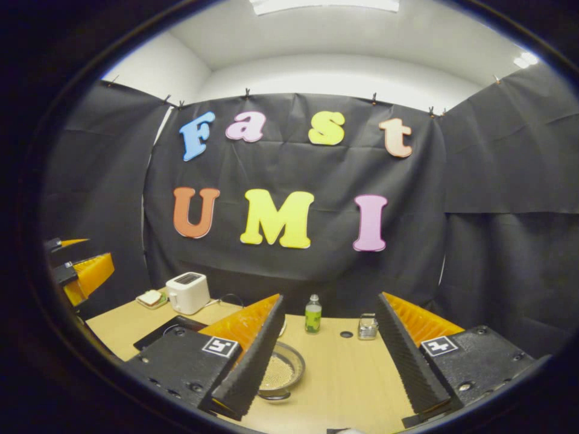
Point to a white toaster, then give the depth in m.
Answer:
(188, 292), 0.701 m

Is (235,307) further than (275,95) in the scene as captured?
No

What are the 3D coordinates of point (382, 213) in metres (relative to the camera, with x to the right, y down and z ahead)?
(0.453, -0.024, 0.862)

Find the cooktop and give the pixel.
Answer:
(152, 337)

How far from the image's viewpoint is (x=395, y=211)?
2.771ft

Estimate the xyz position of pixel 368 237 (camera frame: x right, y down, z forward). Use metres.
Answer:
(0.377, 0.111, 0.867)

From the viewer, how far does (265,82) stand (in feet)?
3.564

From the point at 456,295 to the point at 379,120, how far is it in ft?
3.823

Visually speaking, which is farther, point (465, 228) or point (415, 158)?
point (415, 158)

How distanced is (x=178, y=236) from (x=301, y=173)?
806 millimetres

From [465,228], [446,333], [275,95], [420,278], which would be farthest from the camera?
[275,95]

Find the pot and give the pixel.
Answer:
(284, 369)

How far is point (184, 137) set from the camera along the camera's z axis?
3.279 ft

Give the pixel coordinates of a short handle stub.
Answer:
(275, 397)

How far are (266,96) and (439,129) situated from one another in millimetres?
1122

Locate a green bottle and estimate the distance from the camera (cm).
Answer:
(313, 314), 62.9 cm

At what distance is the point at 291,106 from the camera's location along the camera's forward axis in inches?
39.68

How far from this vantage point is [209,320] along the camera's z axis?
672 mm

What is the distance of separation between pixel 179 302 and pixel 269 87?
152.3cm

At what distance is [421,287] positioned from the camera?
78.1 cm

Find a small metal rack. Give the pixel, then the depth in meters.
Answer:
(367, 327), 0.590 meters

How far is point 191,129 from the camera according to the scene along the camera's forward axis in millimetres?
1011

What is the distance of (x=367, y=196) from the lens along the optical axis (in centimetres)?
88.5
